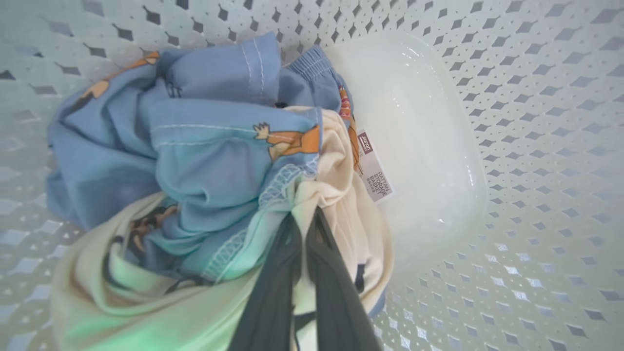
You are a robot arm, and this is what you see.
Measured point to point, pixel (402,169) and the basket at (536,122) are 9.7 cm apart.
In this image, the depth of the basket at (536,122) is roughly 12.2 cm.
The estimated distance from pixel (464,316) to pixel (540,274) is 5.2 cm.
